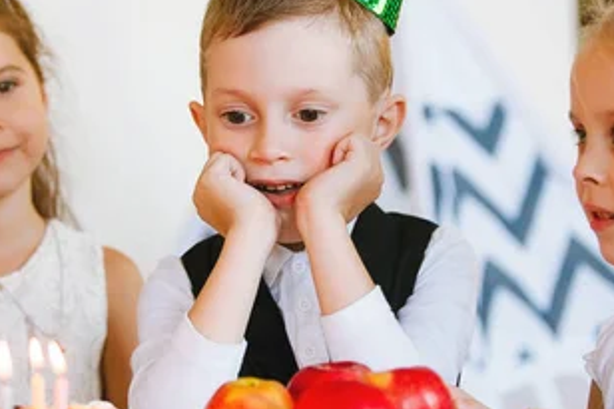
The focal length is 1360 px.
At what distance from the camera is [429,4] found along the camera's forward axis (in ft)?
8.79

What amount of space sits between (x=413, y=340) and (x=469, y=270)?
0.48ft

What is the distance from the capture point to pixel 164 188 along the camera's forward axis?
8.81 feet

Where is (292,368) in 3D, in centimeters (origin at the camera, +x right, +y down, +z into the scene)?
(-2, 19, 160)

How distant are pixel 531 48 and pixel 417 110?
594 mm

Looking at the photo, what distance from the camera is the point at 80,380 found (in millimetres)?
2031

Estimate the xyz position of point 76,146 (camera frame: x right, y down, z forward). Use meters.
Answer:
(-0.44, -0.11, 2.60)

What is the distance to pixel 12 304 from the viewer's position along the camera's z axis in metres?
2.02

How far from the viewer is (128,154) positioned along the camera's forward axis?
2.66 metres

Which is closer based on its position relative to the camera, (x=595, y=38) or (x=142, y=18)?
(x=595, y=38)

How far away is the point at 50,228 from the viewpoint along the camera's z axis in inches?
83.5

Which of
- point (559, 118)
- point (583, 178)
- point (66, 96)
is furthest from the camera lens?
point (559, 118)

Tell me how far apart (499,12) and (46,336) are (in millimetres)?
1468

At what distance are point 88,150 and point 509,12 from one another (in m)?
1.05

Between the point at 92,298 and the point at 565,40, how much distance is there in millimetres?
1497

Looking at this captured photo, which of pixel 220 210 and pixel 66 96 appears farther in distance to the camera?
pixel 66 96

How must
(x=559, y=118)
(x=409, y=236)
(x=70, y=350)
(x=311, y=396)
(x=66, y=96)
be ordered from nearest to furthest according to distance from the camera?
(x=311, y=396) < (x=409, y=236) < (x=70, y=350) < (x=66, y=96) < (x=559, y=118)

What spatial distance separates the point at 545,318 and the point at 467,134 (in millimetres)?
390

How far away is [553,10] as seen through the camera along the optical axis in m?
3.12

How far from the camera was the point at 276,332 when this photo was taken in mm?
1609

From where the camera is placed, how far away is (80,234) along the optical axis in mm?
2135

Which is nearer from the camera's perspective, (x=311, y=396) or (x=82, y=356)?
(x=311, y=396)

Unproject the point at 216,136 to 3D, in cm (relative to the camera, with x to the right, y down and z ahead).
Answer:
(-10, -8, 155)
